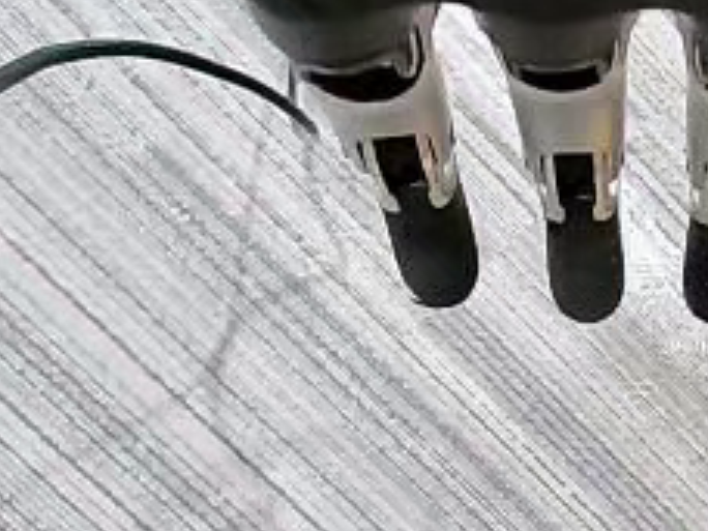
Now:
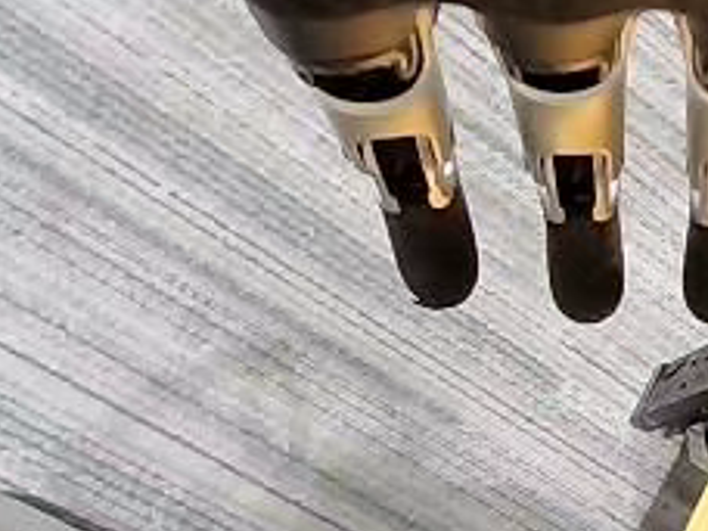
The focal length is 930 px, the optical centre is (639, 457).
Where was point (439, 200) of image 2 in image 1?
on the gripper
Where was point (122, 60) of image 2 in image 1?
[559, 364]
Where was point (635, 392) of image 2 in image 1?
out of view
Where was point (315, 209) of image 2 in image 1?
[685, 517]
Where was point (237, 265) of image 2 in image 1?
out of view
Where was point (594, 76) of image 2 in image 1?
on the gripper
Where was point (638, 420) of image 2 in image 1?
out of view
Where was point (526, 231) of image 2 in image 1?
out of view
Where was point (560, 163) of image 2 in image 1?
on the gripper
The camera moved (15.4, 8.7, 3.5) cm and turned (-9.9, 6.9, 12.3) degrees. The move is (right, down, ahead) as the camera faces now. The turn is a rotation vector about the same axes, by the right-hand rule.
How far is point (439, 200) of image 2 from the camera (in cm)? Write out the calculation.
In image 1: it moves with the camera, so can't triangulate
Estimated depth ≈ 14.7 cm
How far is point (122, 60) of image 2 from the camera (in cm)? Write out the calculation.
In image 1: (559, 364)
Lens distortion: small
Without the rotation = (559, 364) rotated by (9.9, -6.9, -12.3) degrees = (404, 228)
Shift in x = 404 - 122 = 282 px
Pixels from centre = 404 - 639 = -235 px
Depth = (focal length · move right - pixels from centre · move ahead) / shift = (930 · 15.4 - (-235) · 3.5) / 282 = (14322 - (-822.5)) / 282 = 15144.5 / 282 = 53.7 cm
